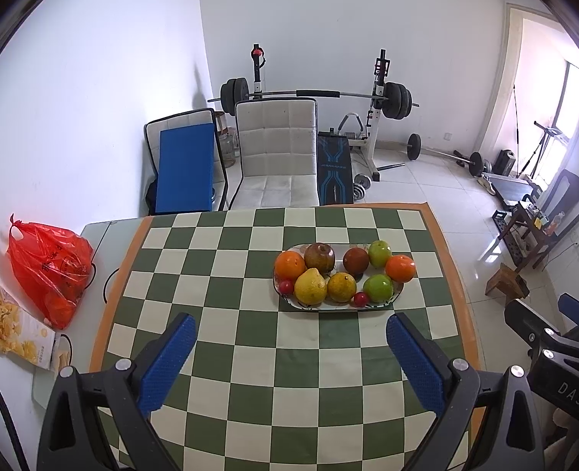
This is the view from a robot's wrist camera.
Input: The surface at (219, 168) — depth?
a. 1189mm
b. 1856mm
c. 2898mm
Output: a. 1189mm
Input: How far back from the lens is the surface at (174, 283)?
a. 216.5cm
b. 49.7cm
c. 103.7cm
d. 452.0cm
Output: b. 49.7cm
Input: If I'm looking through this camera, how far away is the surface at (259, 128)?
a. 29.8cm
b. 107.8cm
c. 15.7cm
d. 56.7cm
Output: b. 107.8cm
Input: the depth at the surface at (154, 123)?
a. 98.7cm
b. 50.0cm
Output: a. 98.7cm
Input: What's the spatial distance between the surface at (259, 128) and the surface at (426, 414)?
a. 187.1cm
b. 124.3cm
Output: b. 124.3cm
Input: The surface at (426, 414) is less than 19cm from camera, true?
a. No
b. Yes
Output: a. No
